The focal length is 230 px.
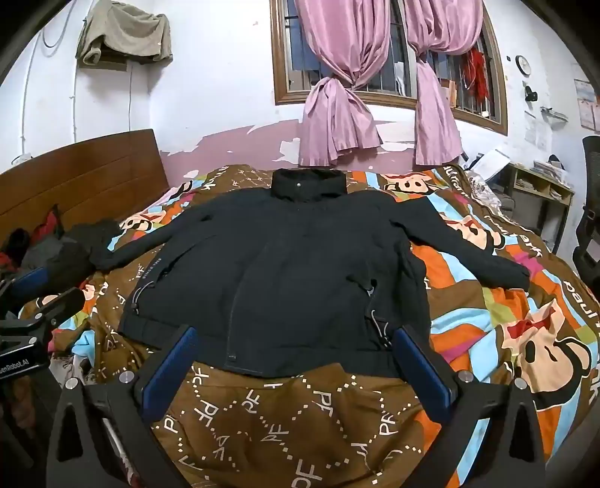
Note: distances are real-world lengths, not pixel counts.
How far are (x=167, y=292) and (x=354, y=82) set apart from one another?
1.45m

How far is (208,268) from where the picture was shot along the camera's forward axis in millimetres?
363

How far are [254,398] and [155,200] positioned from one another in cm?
143.6

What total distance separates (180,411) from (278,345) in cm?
16.1

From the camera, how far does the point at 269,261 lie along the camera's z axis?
0.39m

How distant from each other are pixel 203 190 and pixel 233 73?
2.722 ft

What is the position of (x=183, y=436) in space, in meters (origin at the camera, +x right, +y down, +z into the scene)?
(-0.135, 0.206, 0.189)

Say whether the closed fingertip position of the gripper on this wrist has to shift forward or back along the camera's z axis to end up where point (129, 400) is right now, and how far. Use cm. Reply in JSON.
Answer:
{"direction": "back", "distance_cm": 7.9}

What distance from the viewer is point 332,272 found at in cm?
34.1

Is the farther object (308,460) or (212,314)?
(212,314)

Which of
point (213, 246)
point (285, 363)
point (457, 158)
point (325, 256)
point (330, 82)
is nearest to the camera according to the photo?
point (285, 363)

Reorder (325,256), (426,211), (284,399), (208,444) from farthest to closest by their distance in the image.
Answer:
(426,211) > (325,256) > (284,399) > (208,444)

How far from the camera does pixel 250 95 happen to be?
112.5cm

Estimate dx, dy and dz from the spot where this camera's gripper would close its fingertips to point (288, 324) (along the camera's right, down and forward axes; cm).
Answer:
(-1.2, 4.7, 16.9)

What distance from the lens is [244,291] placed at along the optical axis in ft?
1.10

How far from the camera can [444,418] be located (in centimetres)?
5.4

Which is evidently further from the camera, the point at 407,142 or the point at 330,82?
the point at 407,142

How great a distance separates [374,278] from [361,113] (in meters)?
1.21

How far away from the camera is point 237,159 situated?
1.35 metres

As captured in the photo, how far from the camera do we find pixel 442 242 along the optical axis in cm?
46.8

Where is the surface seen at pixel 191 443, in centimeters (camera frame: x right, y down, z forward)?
(-12.0, 20.7, 18.1)

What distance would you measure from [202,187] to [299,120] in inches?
27.48

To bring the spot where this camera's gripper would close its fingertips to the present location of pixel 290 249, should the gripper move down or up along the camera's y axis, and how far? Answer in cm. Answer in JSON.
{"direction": "up", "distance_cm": 5.8}

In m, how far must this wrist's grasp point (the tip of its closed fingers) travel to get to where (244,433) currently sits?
0.16

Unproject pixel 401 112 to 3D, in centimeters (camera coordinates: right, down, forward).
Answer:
(64.7, -91.9, 109.8)

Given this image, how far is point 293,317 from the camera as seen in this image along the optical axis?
0.30m

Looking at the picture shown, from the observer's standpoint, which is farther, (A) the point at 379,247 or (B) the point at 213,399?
(A) the point at 379,247
